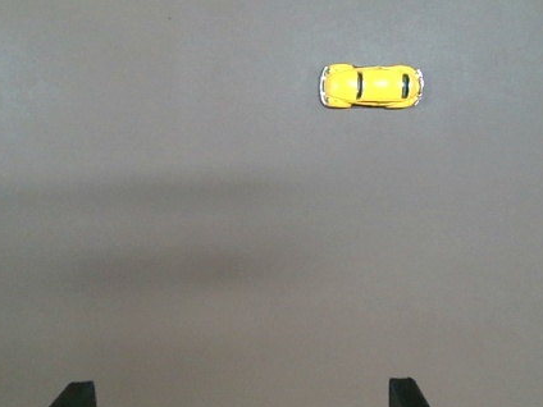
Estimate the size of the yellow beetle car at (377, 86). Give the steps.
Real span: about 11.3 cm
Edges: (319, 86), (423, 86)
Apparent span = 423 - 319 = 104 px
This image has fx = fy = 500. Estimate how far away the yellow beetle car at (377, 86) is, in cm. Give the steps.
Distance from the camera = focal length * real span / apparent span = 500 * 11.3 / 104 = 54.3 cm
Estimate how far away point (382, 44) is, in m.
0.549
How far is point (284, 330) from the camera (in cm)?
61.6
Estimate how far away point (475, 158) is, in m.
0.567
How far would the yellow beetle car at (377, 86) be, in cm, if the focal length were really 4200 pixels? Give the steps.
Distance from the camera = focal length * real span / apparent span = 4200 * 11.3 / 104 = 456.3 cm
